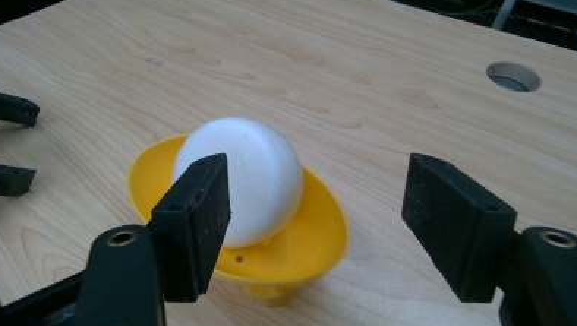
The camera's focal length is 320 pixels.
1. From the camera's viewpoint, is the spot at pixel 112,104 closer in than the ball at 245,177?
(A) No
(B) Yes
A
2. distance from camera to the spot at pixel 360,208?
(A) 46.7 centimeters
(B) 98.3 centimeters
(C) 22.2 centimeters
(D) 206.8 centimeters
C
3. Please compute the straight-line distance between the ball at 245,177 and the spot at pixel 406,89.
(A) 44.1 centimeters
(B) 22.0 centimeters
B
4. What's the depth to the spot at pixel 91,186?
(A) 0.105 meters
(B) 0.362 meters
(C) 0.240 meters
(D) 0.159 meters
C
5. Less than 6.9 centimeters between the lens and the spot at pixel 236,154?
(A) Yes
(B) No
B
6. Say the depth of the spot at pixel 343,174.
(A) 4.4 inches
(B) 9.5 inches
B
